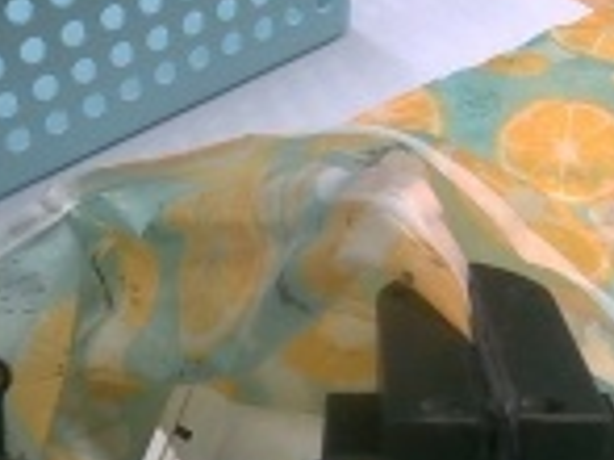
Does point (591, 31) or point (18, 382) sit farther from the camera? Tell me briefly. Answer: The more distant is point (591, 31).
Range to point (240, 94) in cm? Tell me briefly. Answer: Around 37.3 cm.
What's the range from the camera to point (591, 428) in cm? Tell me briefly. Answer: It's about 7.6 cm away.
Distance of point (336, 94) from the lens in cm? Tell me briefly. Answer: That's 36.8 cm.
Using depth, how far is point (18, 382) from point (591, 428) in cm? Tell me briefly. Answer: Around 17.8 cm.
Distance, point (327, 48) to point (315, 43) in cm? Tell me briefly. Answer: Somewhere around 0.7 cm.
